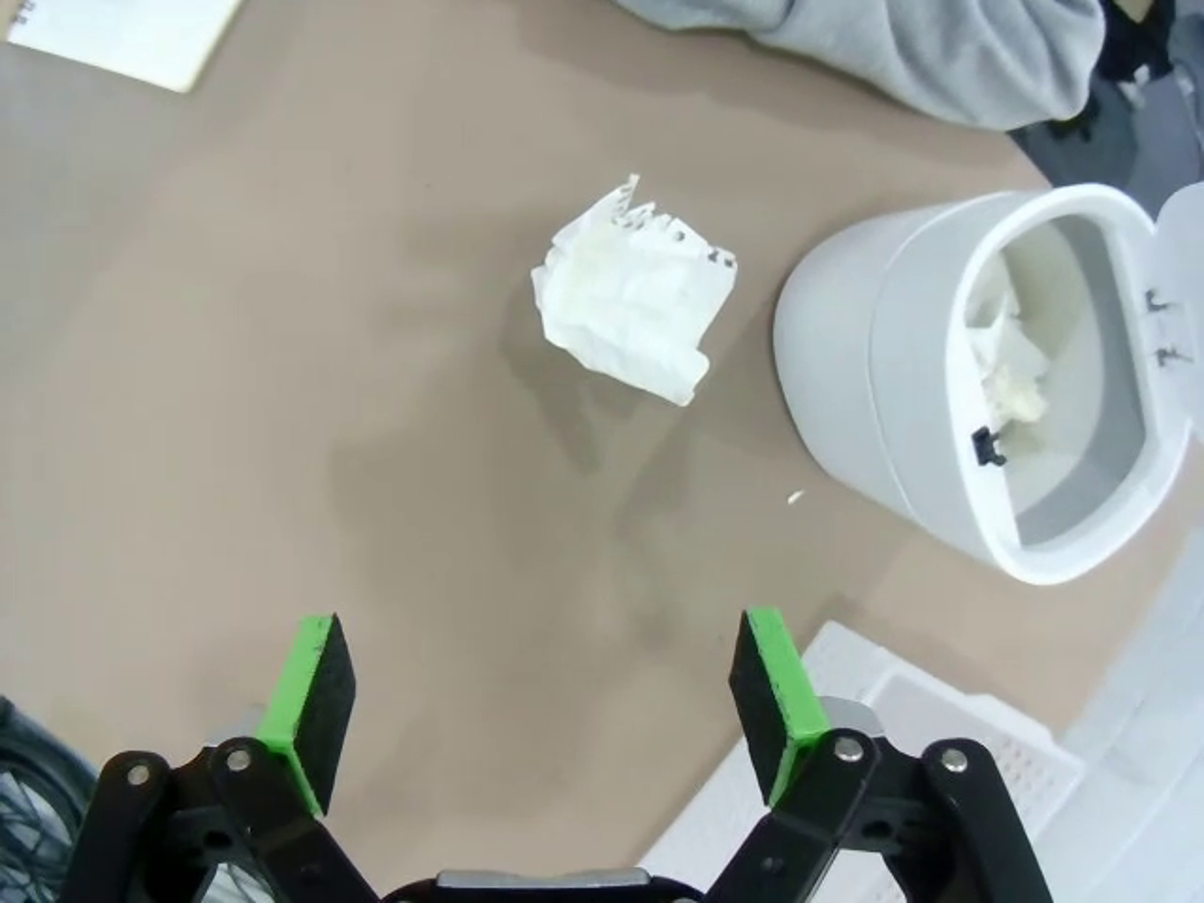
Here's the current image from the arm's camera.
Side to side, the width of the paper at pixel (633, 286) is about 73 mm.
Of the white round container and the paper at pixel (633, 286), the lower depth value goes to the white round container.
